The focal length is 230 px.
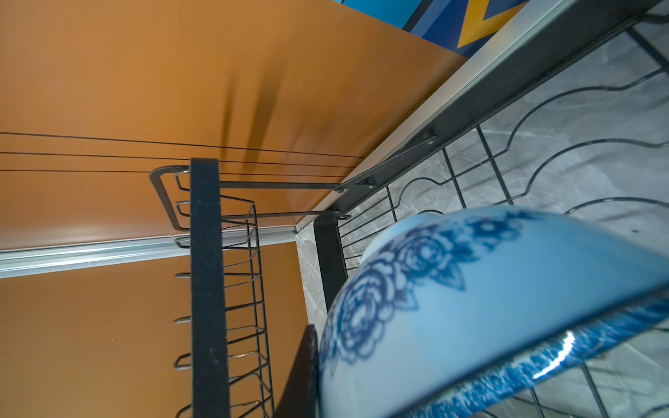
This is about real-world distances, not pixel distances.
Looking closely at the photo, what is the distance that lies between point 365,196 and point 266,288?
474 mm

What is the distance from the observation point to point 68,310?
0.500 metres

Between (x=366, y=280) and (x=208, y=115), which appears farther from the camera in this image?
(x=208, y=115)

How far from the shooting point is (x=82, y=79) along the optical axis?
195 mm

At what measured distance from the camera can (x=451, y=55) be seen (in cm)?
25.1

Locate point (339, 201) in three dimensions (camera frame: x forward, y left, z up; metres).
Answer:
(0.360, -0.020, 0.001)

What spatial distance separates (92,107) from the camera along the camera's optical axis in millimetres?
221

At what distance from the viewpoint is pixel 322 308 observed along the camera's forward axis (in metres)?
0.560

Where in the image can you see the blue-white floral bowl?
[489,307]

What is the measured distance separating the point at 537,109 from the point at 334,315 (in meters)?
0.213

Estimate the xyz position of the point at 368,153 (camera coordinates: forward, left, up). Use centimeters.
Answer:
(41.3, -7.4, 8.2)

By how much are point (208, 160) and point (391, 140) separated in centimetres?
27.0

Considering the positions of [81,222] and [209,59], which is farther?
[81,222]

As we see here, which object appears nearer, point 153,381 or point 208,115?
point 208,115

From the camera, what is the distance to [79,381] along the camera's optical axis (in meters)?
0.474

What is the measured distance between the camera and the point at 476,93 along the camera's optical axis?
7.44 inches

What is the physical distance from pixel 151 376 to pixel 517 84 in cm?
77.7

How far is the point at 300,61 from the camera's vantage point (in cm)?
22.2
